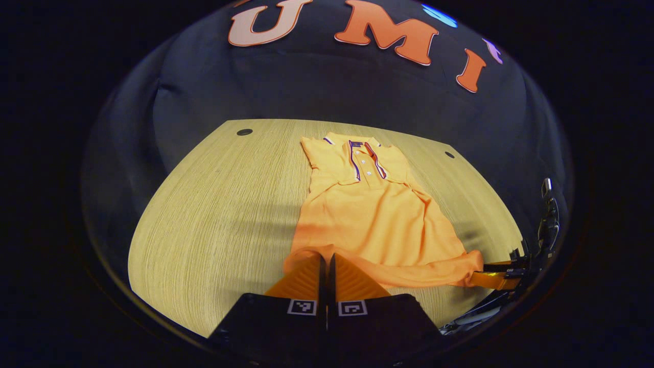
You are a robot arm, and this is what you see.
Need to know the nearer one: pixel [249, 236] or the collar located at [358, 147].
pixel [249, 236]

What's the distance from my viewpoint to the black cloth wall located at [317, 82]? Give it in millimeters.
474 millimeters

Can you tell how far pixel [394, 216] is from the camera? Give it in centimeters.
27.7 centimeters

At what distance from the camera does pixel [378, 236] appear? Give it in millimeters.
245 millimeters

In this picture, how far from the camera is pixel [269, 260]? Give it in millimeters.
199 millimeters

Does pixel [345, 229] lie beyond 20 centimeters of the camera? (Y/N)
Y

